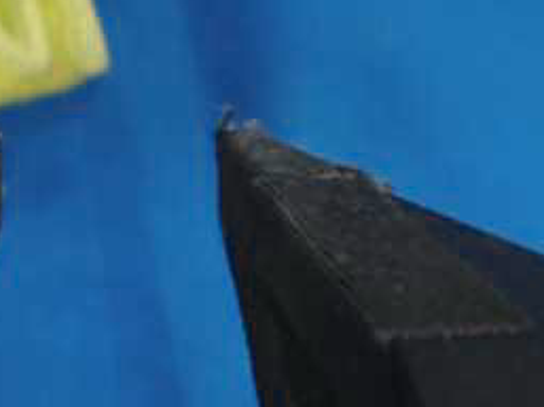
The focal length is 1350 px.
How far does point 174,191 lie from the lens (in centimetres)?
25.5

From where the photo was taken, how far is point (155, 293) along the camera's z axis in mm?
255

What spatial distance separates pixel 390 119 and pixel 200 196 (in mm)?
39

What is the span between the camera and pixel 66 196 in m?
0.254

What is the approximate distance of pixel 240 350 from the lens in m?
0.255

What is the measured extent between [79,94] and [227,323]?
0.051 meters

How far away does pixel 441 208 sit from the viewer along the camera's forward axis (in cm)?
25.9

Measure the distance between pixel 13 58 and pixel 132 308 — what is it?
5.5 centimetres

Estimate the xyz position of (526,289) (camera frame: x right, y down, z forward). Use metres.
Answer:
(0.017, 0.006, 0.094)

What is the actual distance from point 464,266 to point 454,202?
161mm

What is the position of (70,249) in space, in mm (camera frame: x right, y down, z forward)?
(-38, 9, 254)

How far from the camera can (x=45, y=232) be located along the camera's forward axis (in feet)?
0.831

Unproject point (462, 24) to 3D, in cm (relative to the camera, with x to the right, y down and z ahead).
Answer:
(3.6, -3.4, 26.0)

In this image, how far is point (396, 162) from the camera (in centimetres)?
25.8

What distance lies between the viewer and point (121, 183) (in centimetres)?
25.5

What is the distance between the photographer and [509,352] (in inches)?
3.27
